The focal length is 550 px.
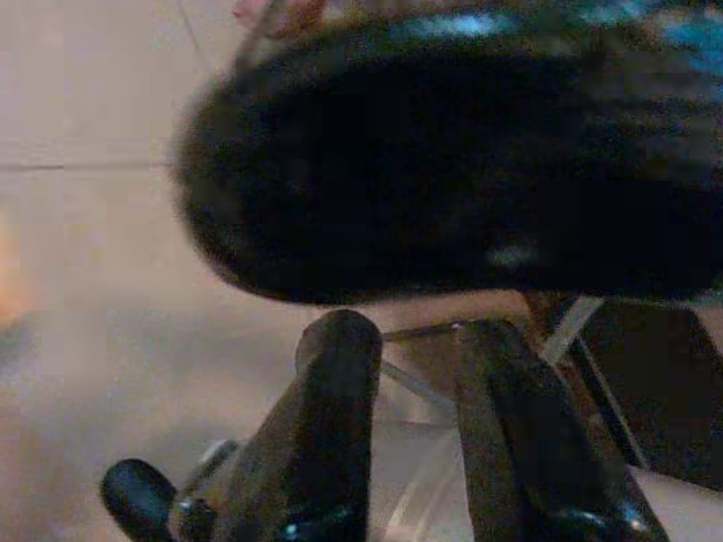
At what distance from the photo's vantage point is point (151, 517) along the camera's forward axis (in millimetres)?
554

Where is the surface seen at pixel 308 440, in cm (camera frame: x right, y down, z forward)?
(-0.6, 2.0, 6.5)

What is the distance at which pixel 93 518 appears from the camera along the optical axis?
0.590m

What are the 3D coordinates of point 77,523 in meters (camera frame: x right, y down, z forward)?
(-0.303, 0.270, 0.580)

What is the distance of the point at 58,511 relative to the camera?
576 mm

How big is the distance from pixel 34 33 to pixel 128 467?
2.157 ft

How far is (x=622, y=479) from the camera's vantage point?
63mm

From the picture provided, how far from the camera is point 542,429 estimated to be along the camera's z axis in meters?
0.067

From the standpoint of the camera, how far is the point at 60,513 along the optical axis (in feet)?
1.888

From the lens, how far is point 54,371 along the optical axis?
0.625m

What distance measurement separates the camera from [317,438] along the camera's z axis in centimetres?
6.5

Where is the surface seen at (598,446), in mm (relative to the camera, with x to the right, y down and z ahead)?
(29, 22, 66)

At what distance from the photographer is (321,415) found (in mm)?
68
